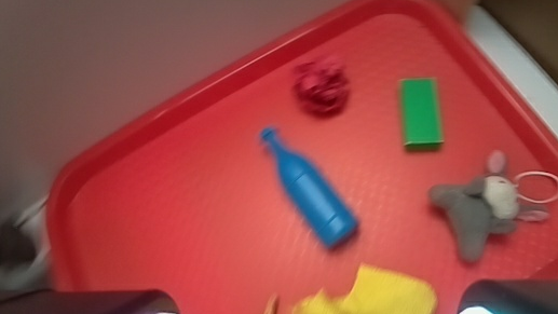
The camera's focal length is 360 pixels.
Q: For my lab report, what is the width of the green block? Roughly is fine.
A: 3 cm
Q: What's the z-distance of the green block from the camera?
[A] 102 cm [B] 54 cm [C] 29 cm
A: C
